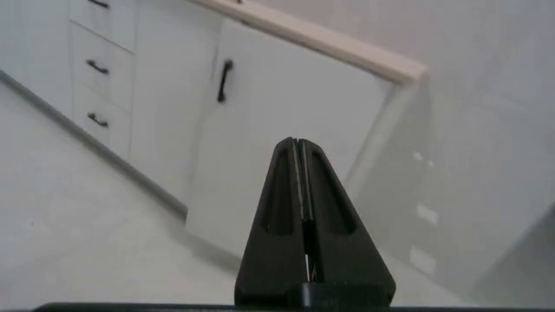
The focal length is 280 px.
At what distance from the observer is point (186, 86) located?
852mm

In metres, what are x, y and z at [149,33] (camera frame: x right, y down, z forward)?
(-0.390, -0.381, 0.858)

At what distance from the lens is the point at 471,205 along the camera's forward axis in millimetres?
1099

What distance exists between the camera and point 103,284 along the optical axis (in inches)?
31.45

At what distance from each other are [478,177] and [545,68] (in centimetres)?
41.0

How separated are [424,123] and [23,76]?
1893mm

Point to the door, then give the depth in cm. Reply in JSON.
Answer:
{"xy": [286, 130], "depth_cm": 72.6}

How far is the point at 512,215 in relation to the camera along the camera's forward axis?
1039 millimetres

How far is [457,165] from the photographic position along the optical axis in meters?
1.078

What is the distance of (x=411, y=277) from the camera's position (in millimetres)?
1217

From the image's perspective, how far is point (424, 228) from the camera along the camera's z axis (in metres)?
1.218

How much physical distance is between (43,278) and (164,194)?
0.480 meters

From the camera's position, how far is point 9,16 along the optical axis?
50.61 inches

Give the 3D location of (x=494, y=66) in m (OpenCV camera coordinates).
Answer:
(0.736, -0.305, 0.933)

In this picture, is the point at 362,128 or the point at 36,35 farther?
the point at 36,35

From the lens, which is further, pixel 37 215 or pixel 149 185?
pixel 149 185

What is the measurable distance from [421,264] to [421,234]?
157 millimetres

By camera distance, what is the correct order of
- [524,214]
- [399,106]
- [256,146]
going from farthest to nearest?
[524,214] > [256,146] > [399,106]
